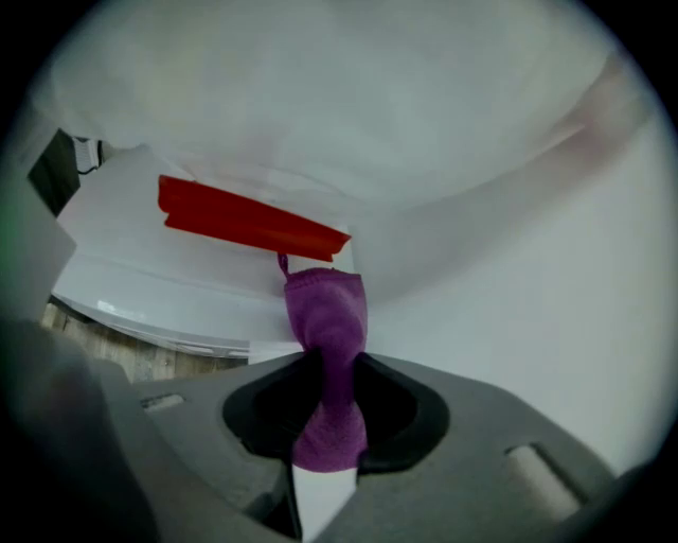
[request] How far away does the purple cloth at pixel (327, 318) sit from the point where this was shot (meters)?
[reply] About 0.104 meters from the camera.
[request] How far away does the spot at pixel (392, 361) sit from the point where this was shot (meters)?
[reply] About 0.081 meters from the camera.
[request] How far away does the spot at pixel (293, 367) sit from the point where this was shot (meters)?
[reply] About 0.074 meters from the camera.
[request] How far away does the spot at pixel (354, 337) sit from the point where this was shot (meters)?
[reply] About 0.101 meters from the camera.
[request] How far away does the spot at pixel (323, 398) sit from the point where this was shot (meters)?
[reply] About 0.089 meters from the camera.
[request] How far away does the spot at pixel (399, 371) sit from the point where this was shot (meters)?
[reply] About 0.068 meters from the camera.
